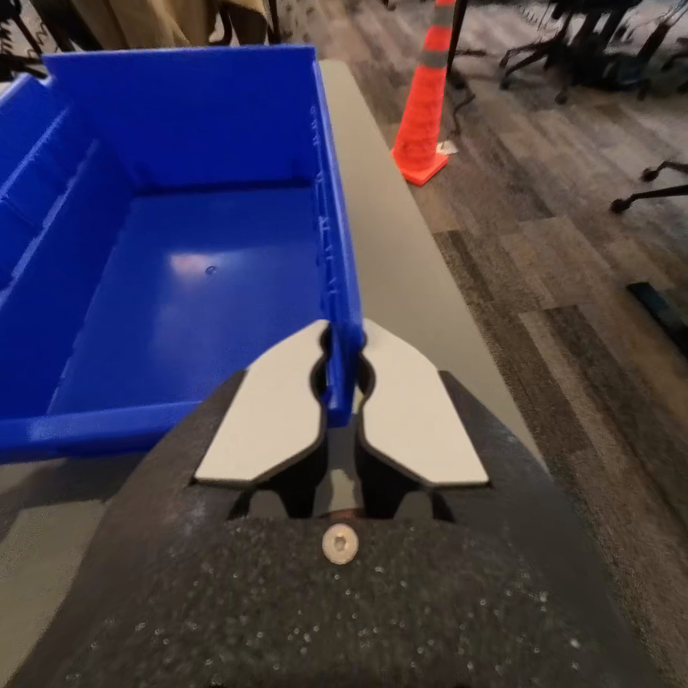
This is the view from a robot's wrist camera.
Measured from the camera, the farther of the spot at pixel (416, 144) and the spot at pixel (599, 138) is the spot at pixel (599, 138).
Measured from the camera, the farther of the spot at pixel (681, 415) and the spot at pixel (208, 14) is the spot at pixel (208, 14).
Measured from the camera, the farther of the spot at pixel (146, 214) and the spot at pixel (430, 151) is the spot at pixel (430, 151).
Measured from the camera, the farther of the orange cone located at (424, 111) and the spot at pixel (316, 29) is the spot at pixel (316, 29).
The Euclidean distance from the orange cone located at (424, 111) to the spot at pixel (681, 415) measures 5.0 ft.
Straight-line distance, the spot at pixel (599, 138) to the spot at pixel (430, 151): 3.8 ft.
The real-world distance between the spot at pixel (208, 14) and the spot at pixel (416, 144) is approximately 3.3 ft.
